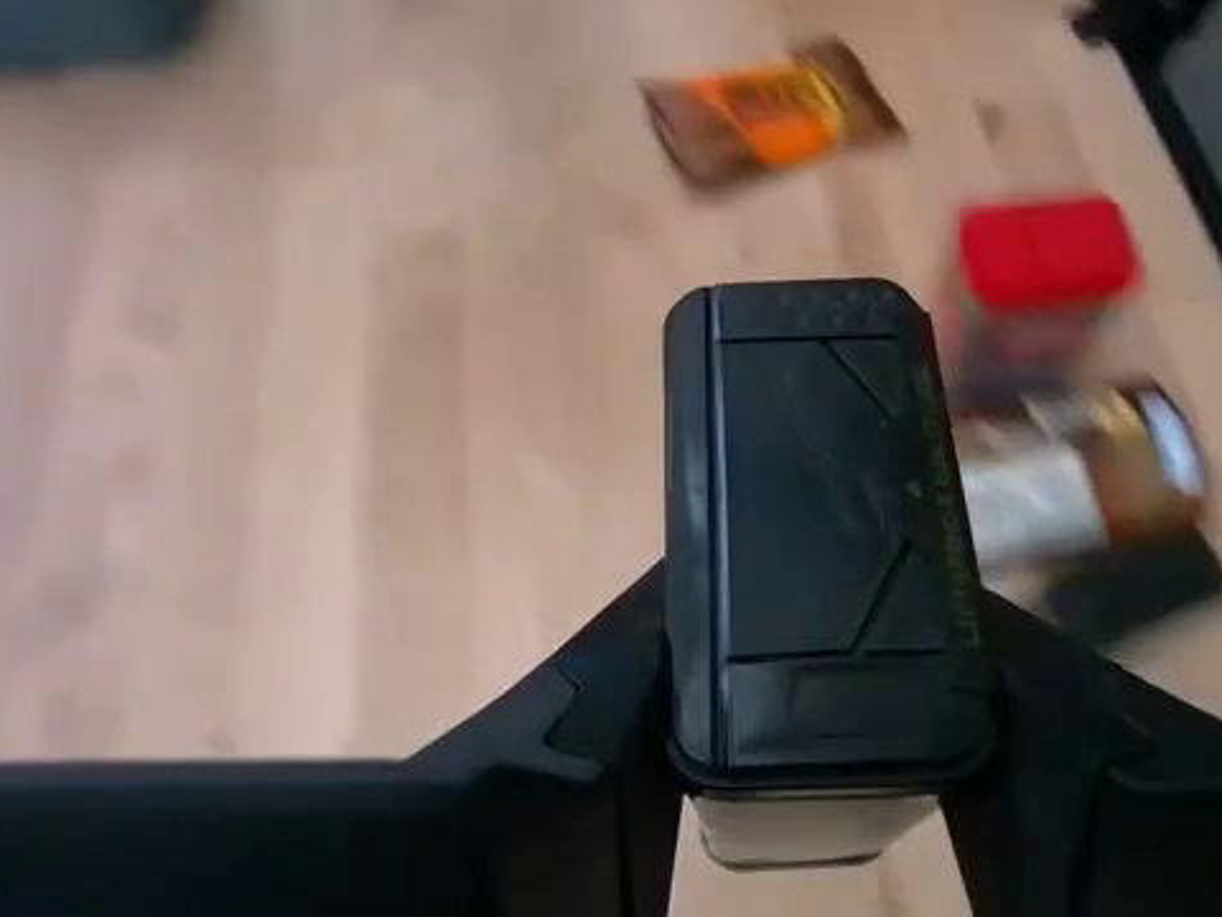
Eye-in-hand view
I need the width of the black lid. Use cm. 2.9 cm
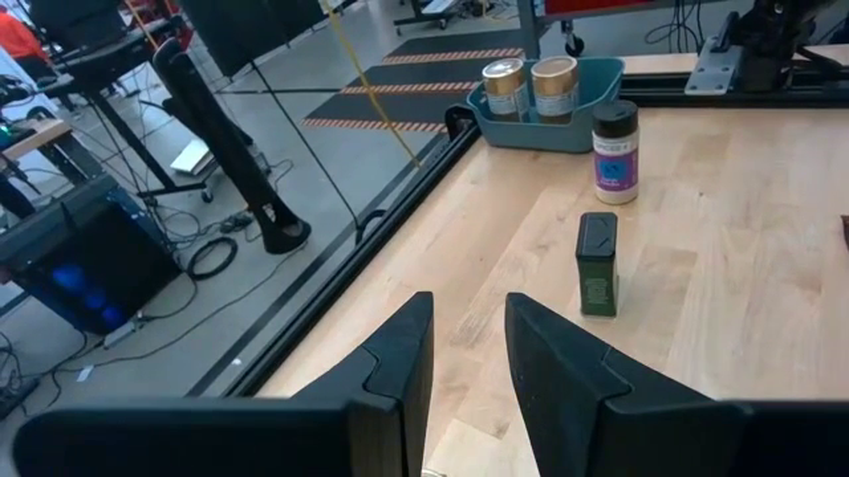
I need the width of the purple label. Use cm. 4.3 cm
